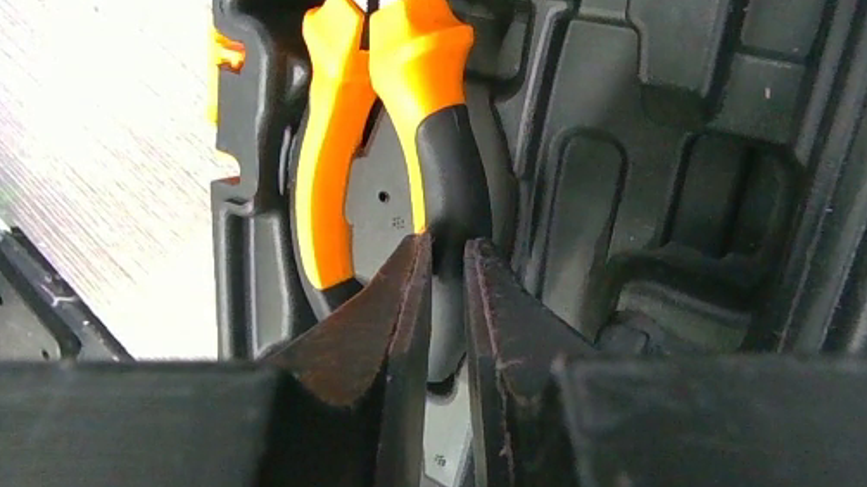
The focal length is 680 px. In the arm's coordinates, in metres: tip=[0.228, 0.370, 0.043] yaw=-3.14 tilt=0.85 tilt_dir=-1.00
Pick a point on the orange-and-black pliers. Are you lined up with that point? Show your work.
Orange-and-black pliers: at (337, 144)
Going straight down, the gripper lands at: (447, 249)
Error right in the picture ≈ -0.033 m
Error up in the picture ≈ 0.020 m
Picture right, in the arm's axes = (cos(yaw), sin(yaw)) = (cos(-3.14), sin(-3.14)) = (-1.000, -0.002)
Picture up, in the arm's axes = (-sin(yaw), cos(yaw)) = (0.002, -1.000)
Move = error right · picture right + error up · picture up = -0.033 · (-1.000, -0.002) + 0.020 · (0.002, -1.000) = (0.033, -0.020) m
Target = tip + move = (0.228, 0.370) + (0.033, -0.020) = (0.261, 0.350) m
Distance to move = √(0.033² + (-0.020)²) = 0.039 m
Lined up (within 0.02 m)? 0.039 ≥ 0.02, so no
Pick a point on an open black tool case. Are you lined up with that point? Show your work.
Open black tool case: at (726, 92)
Going straight down, the gripper lands at: (447, 249)
Error right in the picture ≈ 0.055 m
Error up in the picture ≈ 0.036 m
Picture right, in the arm's axes = (cos(yaw), sin(yaw)) = (cos(-3.14), sin(-3.14)) = (-1.000, -0.002)
Picture up, in the arm's axes = (-sin(yaw), cos(yaw)) = (0.002, -1.000)
Move = error right · picture right + error up · picture up = 0.055 · (-1.000, -0.002) + 0.036 · (0.002, -1.000) = (-0.055, -0.036) m
Target = tip + move = (0.228, 0.370) + (-0.055, -0.036) = (0.173, 0.334) m
Distance to move = √((-0.055)² + (-0.036)²) = 0.066 m
Lined up (within 0.02 m)? 0.066 ≥ 0.02, so no
